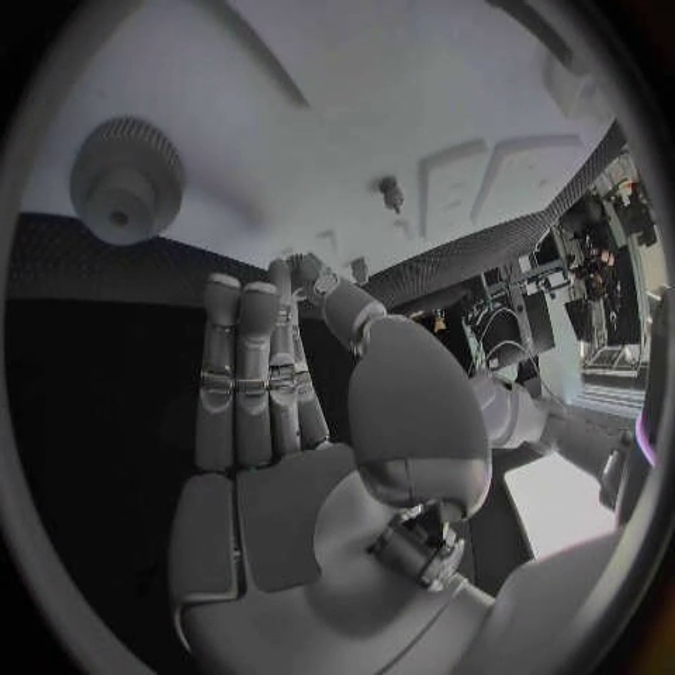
How far from the camera would you say the spot at pixel 248,269 is?
=> approx. 18.3 centimeters
The spot at pixel 367,183 — depth?
=> approx. 11.5 centimeters
Depth of the spot at pixel 352,208 from the viewer?
=> approx. 13.9 centimeters
